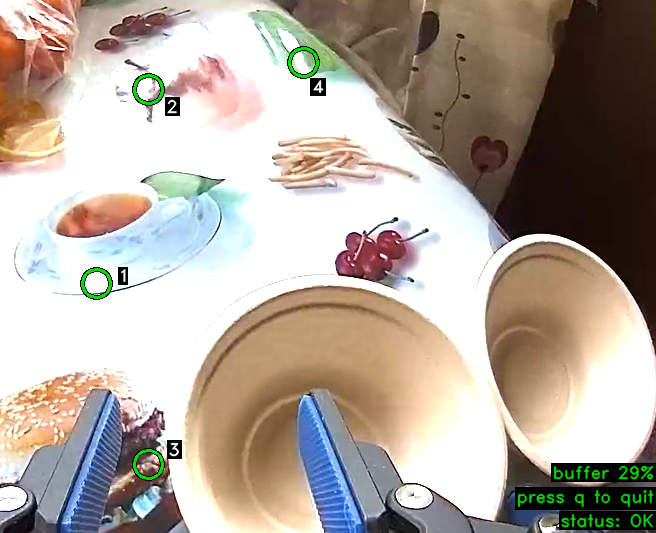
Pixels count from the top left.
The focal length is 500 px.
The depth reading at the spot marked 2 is 30 cm.
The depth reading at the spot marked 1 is 21 cm.
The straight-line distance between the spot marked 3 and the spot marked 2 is 24 cm.
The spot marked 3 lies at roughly 18 cm from the camera.
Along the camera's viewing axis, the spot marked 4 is 36 cm out.
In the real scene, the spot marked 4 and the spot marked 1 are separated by 24 cm, point to point.
